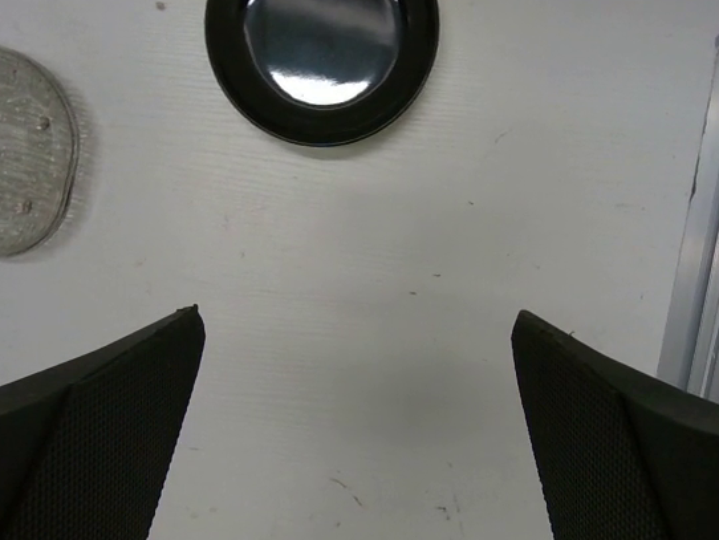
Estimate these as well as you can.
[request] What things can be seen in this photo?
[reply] A shiny black plate, a clear round object, a silver metal rail and two dark gripper fingers are in view on a white surface.
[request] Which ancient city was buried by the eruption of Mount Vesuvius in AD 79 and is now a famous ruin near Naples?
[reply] Pompeii
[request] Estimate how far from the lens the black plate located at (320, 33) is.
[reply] 34 cm.
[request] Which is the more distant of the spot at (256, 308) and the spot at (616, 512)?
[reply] The spot at (256, 308).
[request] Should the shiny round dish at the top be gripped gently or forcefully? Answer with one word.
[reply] Gently
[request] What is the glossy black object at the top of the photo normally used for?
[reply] It is normally used for serving or holding food.
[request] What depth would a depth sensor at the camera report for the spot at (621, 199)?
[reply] 36 cm.
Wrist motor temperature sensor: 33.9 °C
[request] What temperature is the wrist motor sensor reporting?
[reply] The wrist motor sensor is reporting 33.9 °C.
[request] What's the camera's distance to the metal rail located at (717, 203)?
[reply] 37 cm.
